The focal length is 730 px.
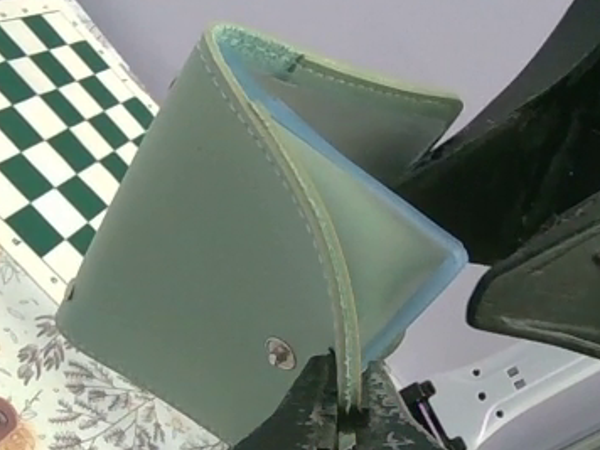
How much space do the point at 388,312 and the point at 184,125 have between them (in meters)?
0.052

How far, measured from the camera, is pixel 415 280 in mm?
139

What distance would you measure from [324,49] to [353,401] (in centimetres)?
72.2

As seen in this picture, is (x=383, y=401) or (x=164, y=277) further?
(x=164, y=277)

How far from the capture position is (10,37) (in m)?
0.682

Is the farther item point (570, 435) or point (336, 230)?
point (570, 435)

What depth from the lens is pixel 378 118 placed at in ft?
0.550

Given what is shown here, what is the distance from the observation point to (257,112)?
134 millimetres

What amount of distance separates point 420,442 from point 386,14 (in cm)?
72.9

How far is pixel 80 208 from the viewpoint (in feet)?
2.004

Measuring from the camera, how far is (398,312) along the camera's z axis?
0.451 ft

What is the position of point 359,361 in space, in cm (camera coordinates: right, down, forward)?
(1.1, 2.5, 12.8)

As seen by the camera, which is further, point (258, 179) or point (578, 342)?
point (578, 342)

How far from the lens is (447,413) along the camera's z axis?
0.517m

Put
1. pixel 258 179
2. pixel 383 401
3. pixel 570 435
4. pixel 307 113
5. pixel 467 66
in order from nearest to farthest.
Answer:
pixel 383 401
pixel 258 179
pixel 307 113
pixel 467 66
pixel 570 435

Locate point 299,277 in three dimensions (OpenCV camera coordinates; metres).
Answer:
(0.000, 0.010, 0.135)

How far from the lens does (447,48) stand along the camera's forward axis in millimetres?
768

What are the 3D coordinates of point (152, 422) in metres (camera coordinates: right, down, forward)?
(-0.106, 0.143, 0.526)

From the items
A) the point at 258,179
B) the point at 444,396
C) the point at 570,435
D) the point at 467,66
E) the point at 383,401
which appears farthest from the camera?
the point at 570,435

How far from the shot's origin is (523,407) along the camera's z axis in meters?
0.519

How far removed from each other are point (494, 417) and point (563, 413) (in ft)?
1.227

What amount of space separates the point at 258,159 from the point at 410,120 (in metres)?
0.053
